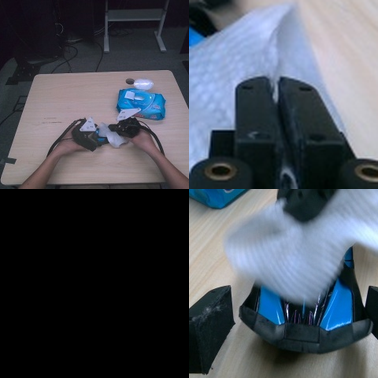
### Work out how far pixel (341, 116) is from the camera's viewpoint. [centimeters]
Relative to the camera, pixel (341, 116) sits at a depth of 16.7 cm.

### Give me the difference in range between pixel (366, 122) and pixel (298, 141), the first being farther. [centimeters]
How much farther pixel (366, 122) is than pixel (298, 141) from the camera: 9.3 cm.

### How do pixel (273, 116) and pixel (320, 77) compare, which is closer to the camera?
Between pixel (273, 116) and pixel (320, 77), the one that comes first in depth is pixel (273, 116).

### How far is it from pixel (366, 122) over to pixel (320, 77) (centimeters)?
In the real scene, pixel (366, 122) and pixel (320, 77) are separated by 2.7 cm, point to point.

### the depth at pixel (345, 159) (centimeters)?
In camera coordinates, pixel (345, 159) has a depth of 7.4 cm.

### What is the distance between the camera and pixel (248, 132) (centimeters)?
From the viewpoint of this photo, pixel (248, 132) is 7.5 cm away.

